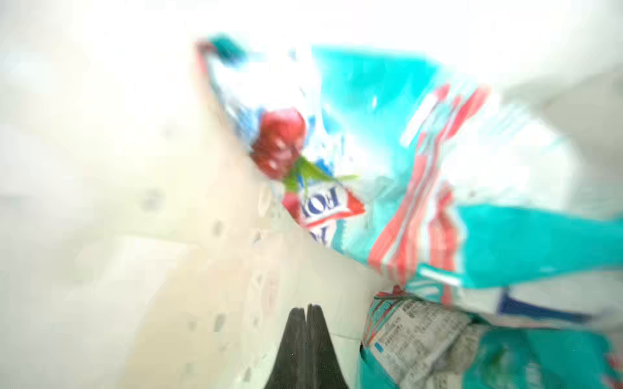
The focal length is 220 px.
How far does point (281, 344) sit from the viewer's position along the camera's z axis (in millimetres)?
72

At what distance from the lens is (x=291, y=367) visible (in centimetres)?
6.3

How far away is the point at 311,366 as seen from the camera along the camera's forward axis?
0.225 ft
